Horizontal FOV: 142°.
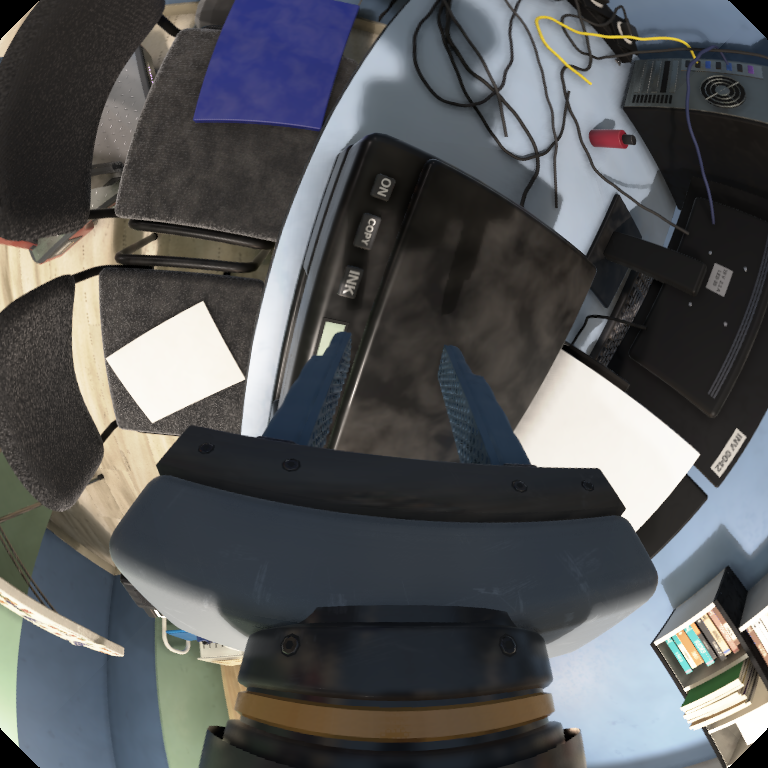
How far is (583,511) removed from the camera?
0.065 meters

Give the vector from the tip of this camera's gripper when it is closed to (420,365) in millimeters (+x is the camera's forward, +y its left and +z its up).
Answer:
(58, -23, -4)

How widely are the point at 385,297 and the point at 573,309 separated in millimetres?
218

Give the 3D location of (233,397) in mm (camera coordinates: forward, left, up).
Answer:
(700, 368, -33)

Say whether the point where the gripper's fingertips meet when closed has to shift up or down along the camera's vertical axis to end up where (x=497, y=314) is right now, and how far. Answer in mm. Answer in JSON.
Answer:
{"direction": "up", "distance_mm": 43}

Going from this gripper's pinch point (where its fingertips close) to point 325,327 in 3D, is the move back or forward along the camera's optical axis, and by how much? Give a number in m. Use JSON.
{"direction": "forward", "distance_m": 0.030}

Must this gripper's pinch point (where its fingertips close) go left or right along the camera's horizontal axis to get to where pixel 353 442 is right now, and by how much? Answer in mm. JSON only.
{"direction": "left", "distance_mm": 37}

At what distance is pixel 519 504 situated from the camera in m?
0.067

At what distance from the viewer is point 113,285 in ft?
1.507

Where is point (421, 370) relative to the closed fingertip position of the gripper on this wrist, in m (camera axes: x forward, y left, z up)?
(0.061, -0.025, -0.008)

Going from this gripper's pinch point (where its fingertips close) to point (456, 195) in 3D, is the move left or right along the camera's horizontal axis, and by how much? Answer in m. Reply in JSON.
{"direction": "right", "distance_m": 0.045}

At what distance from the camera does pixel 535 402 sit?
0.400m

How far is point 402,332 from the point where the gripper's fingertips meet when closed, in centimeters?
4.2

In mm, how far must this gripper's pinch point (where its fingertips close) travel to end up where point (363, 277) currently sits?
69

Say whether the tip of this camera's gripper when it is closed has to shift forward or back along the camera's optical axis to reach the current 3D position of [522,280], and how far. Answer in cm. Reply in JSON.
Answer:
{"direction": "forward", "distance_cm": 4.3}

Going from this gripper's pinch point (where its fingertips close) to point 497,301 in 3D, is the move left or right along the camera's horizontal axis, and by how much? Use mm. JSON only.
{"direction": "right", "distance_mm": 92}

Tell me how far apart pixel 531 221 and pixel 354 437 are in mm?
252

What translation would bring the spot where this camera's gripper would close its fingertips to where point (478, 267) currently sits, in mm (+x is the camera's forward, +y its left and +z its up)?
(24, -68, 75)

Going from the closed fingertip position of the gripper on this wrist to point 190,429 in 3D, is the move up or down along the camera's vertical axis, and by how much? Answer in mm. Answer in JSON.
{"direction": "down", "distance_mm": 32}

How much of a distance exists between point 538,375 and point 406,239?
0.730 feet
